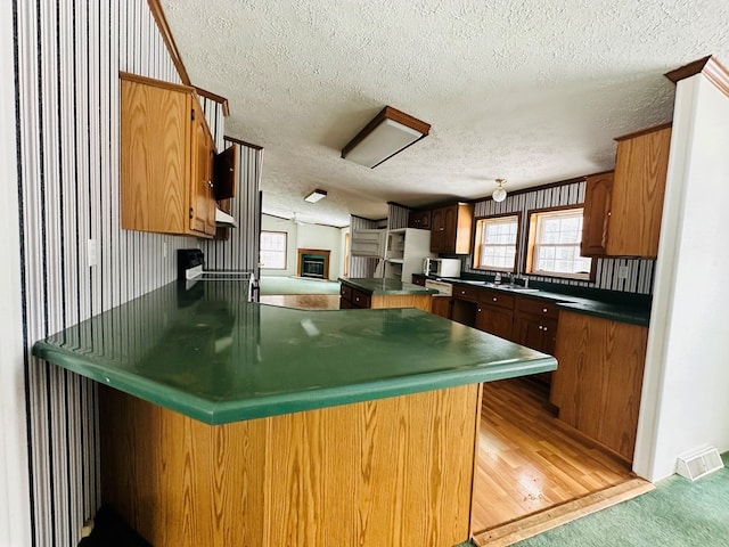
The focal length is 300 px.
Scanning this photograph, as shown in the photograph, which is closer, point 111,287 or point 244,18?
point 111,287

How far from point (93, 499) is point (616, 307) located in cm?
331

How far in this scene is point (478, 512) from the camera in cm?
145

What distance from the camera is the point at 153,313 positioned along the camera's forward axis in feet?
4.12

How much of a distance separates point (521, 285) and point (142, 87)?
409 centimetres

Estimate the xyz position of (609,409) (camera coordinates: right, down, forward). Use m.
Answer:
(1.64, 0.91, 1.97)

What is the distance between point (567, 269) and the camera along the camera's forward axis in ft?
11.5

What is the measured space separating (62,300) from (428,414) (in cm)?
122

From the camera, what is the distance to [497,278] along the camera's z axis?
4109 millimetres

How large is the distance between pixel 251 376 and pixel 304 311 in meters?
0.71

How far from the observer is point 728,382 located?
201 cm

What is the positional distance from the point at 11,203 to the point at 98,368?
0.45 metres

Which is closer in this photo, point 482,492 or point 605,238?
point 482,492

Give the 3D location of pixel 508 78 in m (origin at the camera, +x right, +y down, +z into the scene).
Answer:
(0.85, -1.15, 1.74)

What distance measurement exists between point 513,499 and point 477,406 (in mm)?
880

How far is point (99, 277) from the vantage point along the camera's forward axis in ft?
3.70

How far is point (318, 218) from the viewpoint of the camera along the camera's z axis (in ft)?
32.5

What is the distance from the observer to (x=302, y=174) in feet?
15.6

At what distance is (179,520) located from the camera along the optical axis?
0.94 meters

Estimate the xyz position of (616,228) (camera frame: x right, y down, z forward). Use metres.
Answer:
(1.68, -0.30, 1.98)

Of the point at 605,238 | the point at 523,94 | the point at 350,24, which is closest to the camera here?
the point at 350,24

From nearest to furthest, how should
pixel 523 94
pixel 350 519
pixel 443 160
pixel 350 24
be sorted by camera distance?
pixel 350 519
pixel 350 24
pixel 523 94
pixel 443 160
